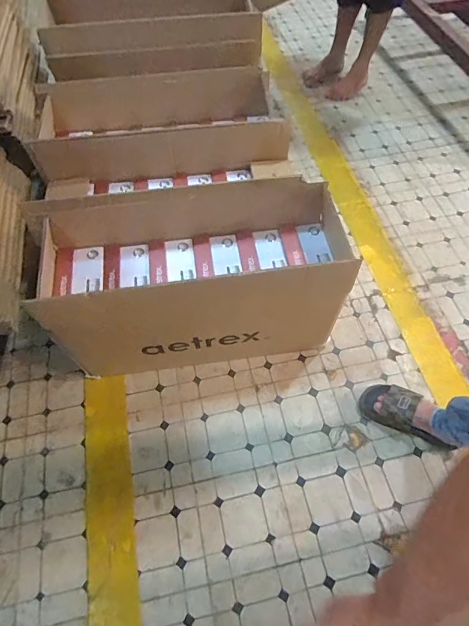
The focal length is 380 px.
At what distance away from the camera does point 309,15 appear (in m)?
2.102

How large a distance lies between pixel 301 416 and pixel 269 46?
1.920 meters

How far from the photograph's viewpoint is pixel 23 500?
892mm

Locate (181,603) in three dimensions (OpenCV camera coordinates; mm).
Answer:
(-112, 609, 792)

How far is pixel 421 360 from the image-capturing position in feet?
3.451

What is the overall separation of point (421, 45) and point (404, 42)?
3.44 inches

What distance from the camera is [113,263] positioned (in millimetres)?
896

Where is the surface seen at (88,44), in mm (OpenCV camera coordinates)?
(-457, -840, 1180)

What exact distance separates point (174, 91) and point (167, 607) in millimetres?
1294

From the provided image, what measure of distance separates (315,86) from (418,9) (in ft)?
1.698

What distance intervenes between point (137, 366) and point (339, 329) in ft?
1.925

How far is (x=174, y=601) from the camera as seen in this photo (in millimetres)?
794

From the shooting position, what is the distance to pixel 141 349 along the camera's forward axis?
2.997 feet

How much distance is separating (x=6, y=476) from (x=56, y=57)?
1.225 metres

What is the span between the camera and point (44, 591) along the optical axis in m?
0.802

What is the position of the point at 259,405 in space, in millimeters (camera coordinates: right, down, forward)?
(67, 243, 994)

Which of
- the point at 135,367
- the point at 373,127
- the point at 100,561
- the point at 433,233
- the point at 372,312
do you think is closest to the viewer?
the point at 100,561

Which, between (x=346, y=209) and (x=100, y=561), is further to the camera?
(x=346, y=209)

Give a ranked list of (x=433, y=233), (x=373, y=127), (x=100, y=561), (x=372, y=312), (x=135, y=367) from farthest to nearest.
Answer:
(x=373, y=127), (x=433, y=233), (x=372, y=312), (x=135, y=367), (x=100, y=561)

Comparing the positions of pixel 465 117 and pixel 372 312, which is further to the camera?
pixel 465 117

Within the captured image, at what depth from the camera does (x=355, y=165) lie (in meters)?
1.473

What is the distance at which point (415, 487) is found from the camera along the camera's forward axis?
89.7cm

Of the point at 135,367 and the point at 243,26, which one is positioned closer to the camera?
the point at 135,367
